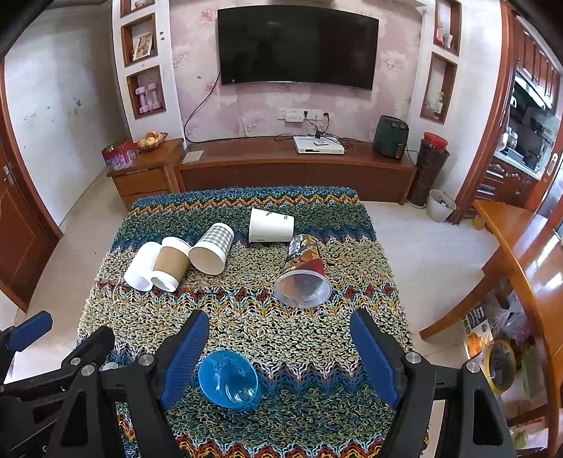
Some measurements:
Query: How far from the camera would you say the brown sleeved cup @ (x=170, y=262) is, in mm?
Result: about 366 millimeters
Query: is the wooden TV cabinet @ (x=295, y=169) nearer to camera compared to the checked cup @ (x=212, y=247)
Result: no
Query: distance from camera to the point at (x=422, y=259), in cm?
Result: about 128.8 centimeters
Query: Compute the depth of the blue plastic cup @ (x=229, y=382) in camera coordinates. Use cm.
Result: about 27.4 centimeters
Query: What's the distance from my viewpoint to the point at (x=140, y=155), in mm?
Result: about 1311 millimeters
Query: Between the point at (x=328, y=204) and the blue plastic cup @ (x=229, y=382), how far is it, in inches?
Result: about 18.2 inches
